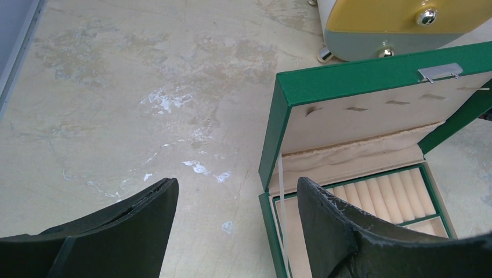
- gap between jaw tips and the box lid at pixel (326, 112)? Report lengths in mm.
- 109 mm
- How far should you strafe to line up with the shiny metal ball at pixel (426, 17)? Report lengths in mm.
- 223 mm to the right
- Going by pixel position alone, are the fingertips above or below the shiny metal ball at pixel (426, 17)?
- below
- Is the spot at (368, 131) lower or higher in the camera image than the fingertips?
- higher
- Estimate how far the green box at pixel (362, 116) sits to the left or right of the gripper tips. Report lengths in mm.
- 114 mm to the right
